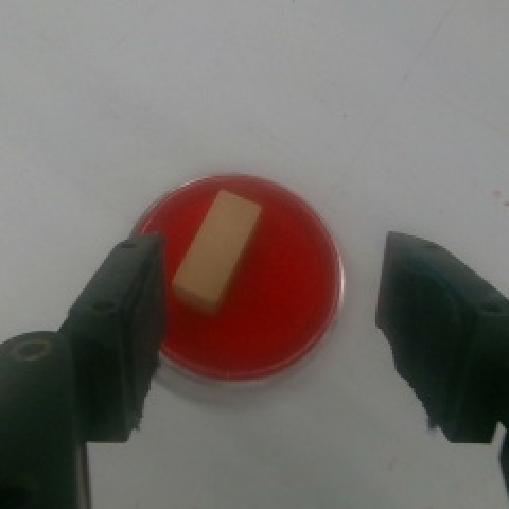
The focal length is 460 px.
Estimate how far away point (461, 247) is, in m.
0.19
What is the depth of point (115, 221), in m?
0.18
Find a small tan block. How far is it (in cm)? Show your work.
Position in the image: (215, 251)
Edge pixels: (191, 304), (240, 196)
Apparent size = √((240 − 191)² + (304 − 196)²) = 119 px
Real size ≈ 3.8 cm
Distance = focal length × real size / apparent size = 460 × 3.8 / 119 = 14.7 cm
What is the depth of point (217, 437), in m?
0.16
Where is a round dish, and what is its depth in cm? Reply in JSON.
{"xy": [287, 308], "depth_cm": 16.1}
